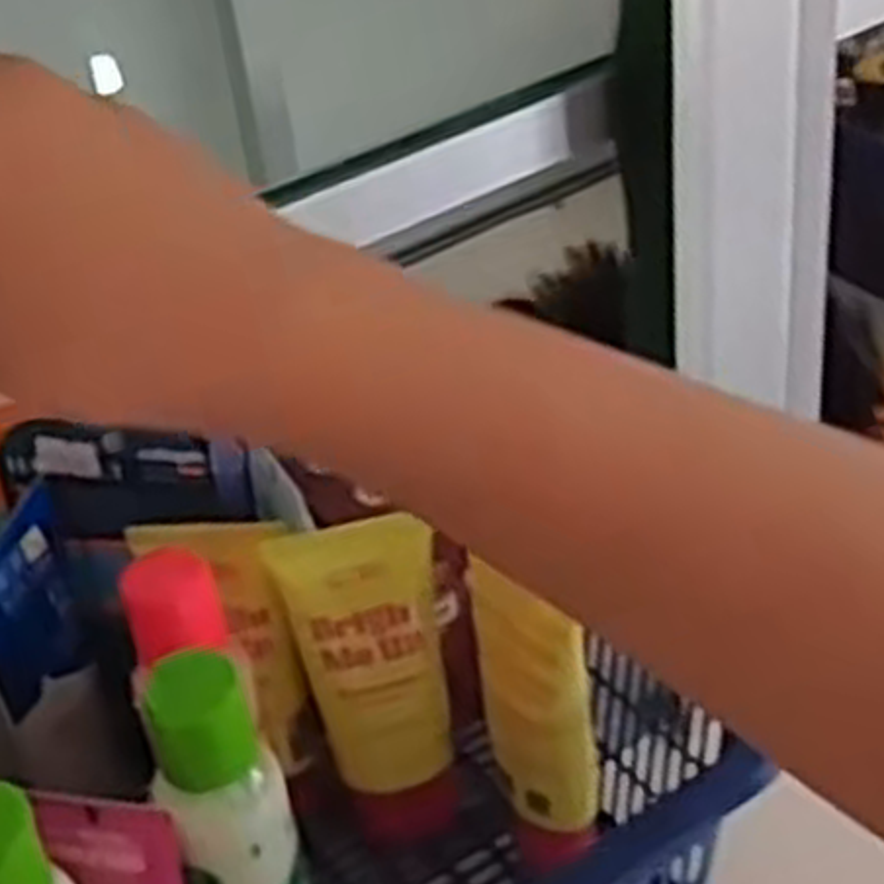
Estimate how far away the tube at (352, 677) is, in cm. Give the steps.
Opposite edges: (341, 524), (417, 839)
Actual size ≈ 10.3 cm
Size in pixels = √((417 - 341)² + (839 - 524)²) = 324 px
Focal length ≈ 1470 px
Depth = focal length · actual size / size in pixels = 1470 · 10.3 / 324 = 46.7 cm
